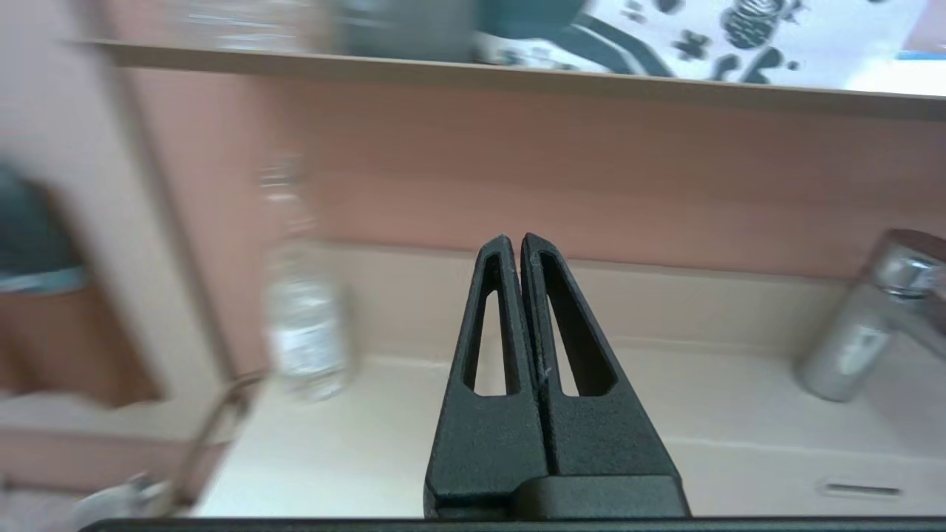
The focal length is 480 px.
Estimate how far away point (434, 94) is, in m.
0.393
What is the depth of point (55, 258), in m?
0.475
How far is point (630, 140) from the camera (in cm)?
39.5
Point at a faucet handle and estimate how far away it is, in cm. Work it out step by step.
Position in the image: (907, 261)
Edges: (895, 295), (919, 231)
Size in the image = √((919 − 895)² + (295 − 231)²) = 68 px
Physical size ≈ 4.9 cm
Distance = focal length × physical size ÷ size in the image = 480 × 4.9 ÷ 68 = 34.6 cm
